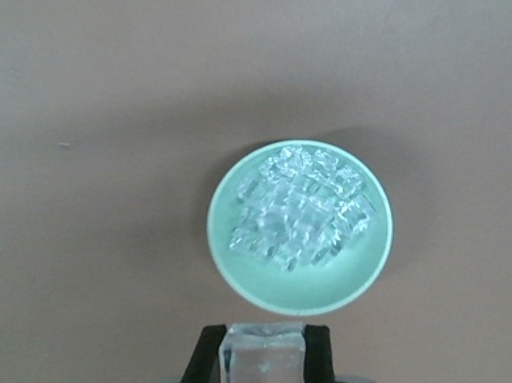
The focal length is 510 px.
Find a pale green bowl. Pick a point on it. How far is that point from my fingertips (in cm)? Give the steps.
Where the fingertips would meet: at (265, 353), depth ≈ 16.4 cm
Pale green bowl: at (229, 260), depth ≈ 38.6 cm
Ahead = object depth - fingertip depth = 38.6 - 16.4 = 22.2 cm
Right of the fingertips ≈ -4.2 cm
Down from the fingertips ≈ 1.0 cm
Total distance = sqrt(ahead^2 + right^2 + down^2) = sqrt(22.2^2 + (-4.2)^2 + 1.0^2) = 22.6 cm
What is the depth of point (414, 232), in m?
0.418
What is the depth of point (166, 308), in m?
0.441
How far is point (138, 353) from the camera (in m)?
0.451
